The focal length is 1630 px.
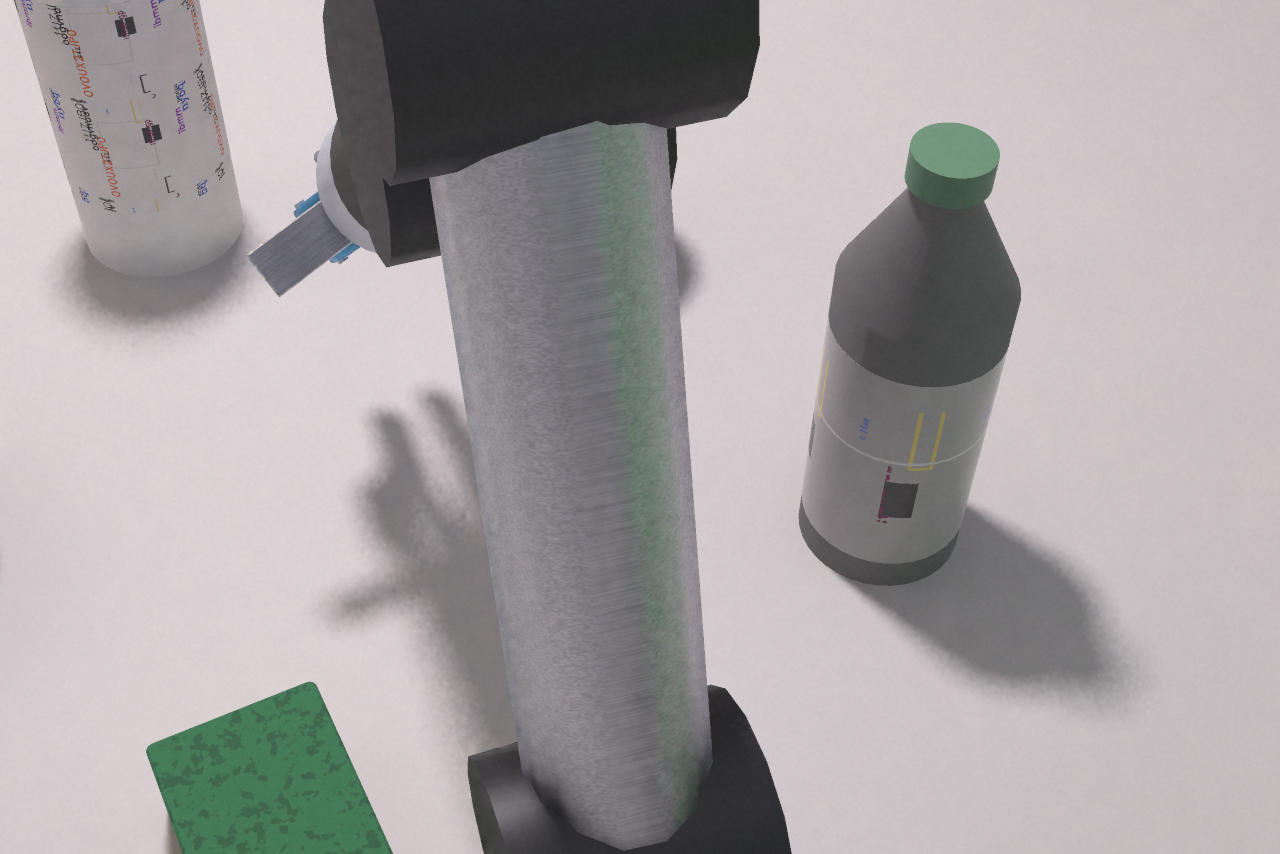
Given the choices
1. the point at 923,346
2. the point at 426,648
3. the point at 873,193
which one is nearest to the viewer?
the point at 923,346

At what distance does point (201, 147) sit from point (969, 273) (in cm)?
37.4

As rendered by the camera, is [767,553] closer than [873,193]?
Yes

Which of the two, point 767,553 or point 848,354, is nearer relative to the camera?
point 848,354

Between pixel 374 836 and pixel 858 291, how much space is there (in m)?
0.250

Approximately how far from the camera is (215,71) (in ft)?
2.938

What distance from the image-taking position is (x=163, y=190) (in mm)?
748

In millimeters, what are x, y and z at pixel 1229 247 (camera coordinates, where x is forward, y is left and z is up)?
(816, -295, 90)

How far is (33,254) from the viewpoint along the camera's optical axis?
79.3cm

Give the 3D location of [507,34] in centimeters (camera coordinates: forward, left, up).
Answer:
(29.8, 2.4, 7.2)

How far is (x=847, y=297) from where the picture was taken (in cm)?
58.0

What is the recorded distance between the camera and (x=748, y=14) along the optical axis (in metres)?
0.312

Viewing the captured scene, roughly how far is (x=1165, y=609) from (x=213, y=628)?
1.258 feet

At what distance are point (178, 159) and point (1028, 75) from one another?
1.523ft

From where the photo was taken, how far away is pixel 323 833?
0.545 m

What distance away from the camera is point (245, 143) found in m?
0.854

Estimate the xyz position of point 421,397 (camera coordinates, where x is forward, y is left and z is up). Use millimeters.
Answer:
(735, 98, 13)

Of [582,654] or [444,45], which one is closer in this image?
[444,45]

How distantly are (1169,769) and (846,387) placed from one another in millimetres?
190

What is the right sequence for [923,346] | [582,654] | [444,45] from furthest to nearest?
[923,346] > [582,654] > [444,45]

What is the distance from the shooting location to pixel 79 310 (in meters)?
0.767

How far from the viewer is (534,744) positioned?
0.413m

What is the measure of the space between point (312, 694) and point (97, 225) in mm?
299
